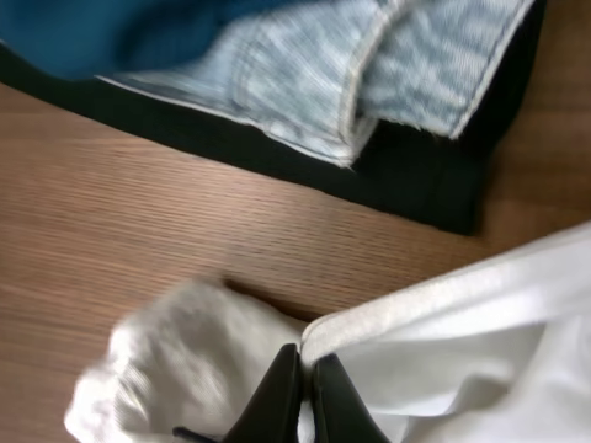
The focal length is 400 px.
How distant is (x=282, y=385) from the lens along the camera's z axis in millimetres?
72

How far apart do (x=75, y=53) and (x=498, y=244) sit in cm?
18.0

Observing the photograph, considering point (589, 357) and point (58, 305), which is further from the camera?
point (58, 305)

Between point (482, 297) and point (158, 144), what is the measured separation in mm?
176

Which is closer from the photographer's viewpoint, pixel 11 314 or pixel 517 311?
pixel 517 311

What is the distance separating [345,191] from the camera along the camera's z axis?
0.181m

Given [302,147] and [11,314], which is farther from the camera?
[11,314]

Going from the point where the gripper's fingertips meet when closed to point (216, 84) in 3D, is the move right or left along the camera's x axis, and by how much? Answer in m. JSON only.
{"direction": "left", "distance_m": 0.030}

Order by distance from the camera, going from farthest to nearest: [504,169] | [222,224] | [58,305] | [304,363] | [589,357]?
1. [58,305]
2. [222,224]
3. [504,169]
4. [589,357]
5. [304,363]

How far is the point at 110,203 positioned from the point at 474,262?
0.193 metres

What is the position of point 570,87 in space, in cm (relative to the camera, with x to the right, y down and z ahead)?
(12.0, -5.8, 16.8)

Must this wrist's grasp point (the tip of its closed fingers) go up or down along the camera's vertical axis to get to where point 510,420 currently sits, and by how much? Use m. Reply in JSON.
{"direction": "down", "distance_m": 0.047}

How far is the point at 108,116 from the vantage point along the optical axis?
0.209 m

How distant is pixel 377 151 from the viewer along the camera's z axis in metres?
0.160

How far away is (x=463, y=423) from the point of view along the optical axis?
0.160 metres

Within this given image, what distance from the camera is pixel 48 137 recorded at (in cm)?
23.5

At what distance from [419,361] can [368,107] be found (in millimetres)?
104

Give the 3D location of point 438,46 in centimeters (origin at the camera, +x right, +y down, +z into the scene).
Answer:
(4.1, -5.0, 11.2)

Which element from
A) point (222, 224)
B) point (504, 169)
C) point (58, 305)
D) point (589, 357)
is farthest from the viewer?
point (58, 305)

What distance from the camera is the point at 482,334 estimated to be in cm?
15.9

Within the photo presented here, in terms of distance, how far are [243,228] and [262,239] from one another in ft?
0.039

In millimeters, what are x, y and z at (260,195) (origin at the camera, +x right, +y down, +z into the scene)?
(-18, -13, 204)

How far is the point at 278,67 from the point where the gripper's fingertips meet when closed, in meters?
0.087

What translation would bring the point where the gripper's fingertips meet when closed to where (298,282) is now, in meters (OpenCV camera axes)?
(-0.001, -0.003, 0.105)

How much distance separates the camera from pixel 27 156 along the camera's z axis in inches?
9.42

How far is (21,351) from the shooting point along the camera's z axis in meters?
0.245

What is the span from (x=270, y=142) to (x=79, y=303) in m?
0.150
